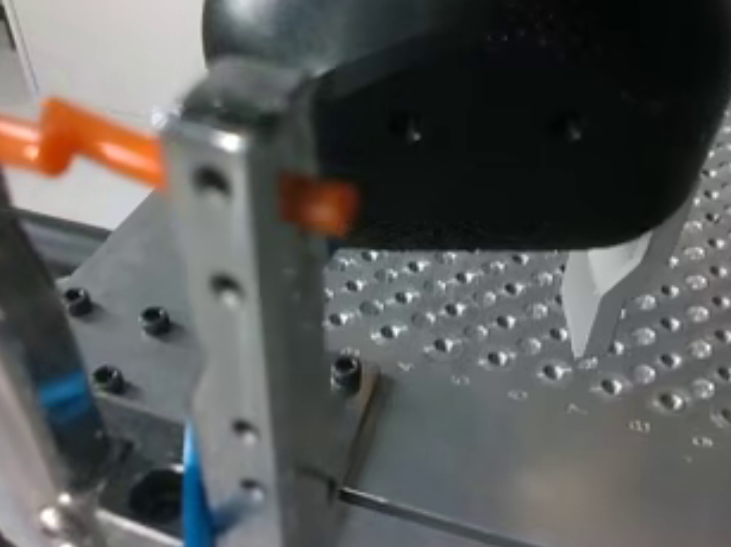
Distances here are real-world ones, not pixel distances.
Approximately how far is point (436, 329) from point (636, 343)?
7.4cm

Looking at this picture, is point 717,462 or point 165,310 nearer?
point 717,462

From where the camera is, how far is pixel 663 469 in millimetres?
223

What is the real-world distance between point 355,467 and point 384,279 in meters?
0.091

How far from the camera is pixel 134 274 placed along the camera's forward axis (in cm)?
28.3

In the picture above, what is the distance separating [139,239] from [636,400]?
202mm

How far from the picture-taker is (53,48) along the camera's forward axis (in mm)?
1634

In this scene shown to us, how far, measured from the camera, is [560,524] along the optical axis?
8.17 inches

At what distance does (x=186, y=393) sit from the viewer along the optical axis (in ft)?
0.787

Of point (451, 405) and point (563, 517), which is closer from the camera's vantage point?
point (563, 517)

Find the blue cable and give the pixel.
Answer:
(196, 498)

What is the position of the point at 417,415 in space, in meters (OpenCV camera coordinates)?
(0.017, 0.047, 0.236)

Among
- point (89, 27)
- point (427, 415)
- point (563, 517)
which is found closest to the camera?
point (563, 517)

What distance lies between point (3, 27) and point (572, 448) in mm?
2092

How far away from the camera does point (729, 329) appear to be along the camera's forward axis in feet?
0.897

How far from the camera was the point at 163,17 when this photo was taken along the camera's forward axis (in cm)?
149.8

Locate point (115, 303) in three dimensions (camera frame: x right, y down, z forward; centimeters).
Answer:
(-9.2, 1.1, 27.1)

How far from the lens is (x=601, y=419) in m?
0.237
